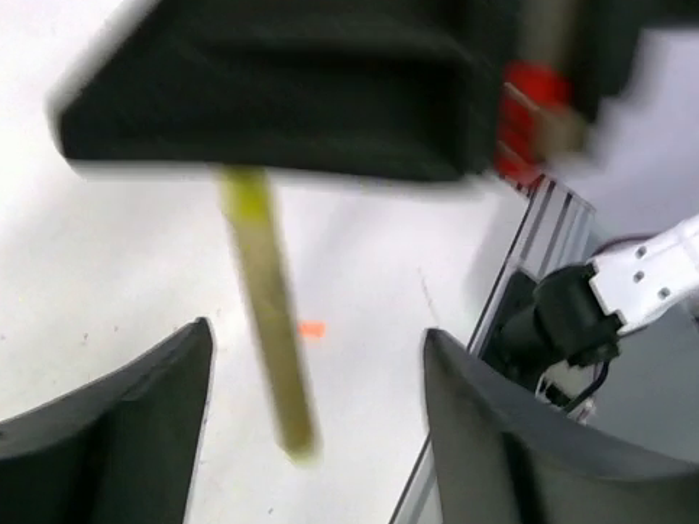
Q: Length of the straight line joining the spot at pixel (x=423, y=249) and the spot at pixel (x=332, y=284)? In cm, please. Just the number.
A: 12.7
Q: Length of the straight line joining the spot at pixel (x=210, y=243) and the spot at pixel (x=637, y=207)? In cm, please. Just the number.
A: 56.7
Q: Length of the straight line joining the spot at pixel (x=353, y=106) and the spot at pixel (x=663, y=494)? In cm, please. Just the number.
A: 8.0
Q: distance camera the spot at pixel (x=663, y=494)
In cm, please. Just the number.
A: 4.5
